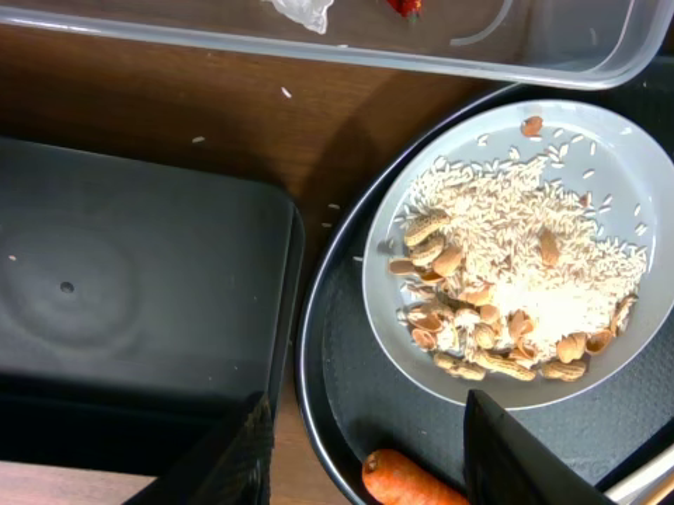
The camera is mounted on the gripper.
Do you know how wide the plate located at (618, 166) is? Answer in mm. No need to be exact. 186 mm
What's the camera's distance to the shallow black tray located at (110, 264)? Answer in mm. No need to be exact. 266 mm
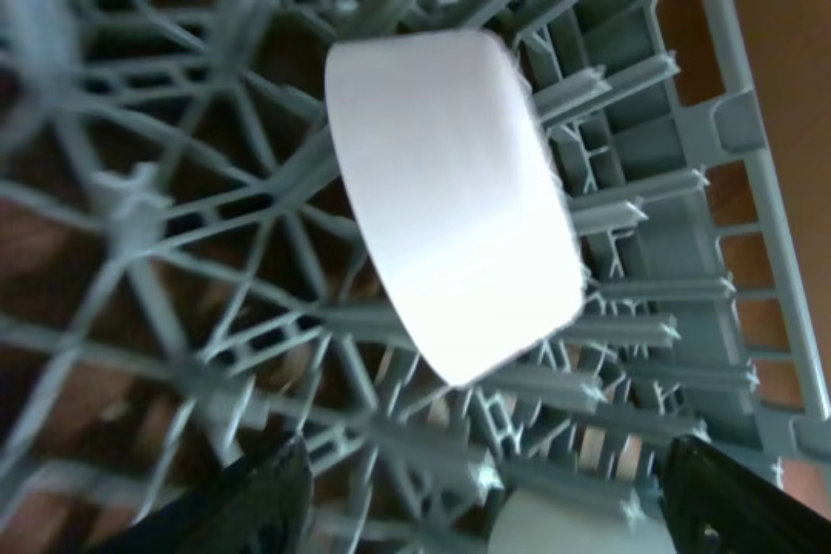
What's the camera's distance to the white plate located at (456, 200)? Answer in mm. No need to be exact. 125 mm
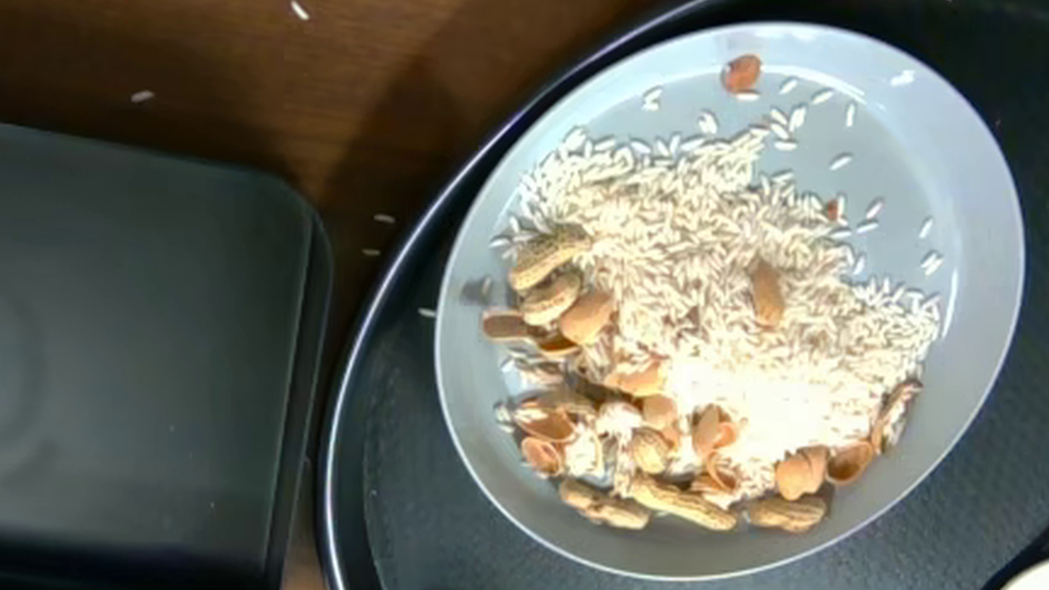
What's the camera's distance to the white plate located at (928, 168)? Answer in mm. No need to be exact. 242 mm
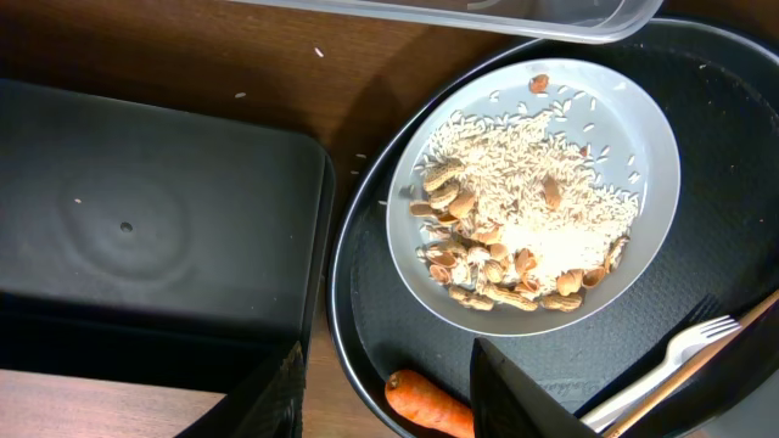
What's the camera's distance to the white plate located at (631, 129)? Answer in mm. No need to be exact. 244 mm
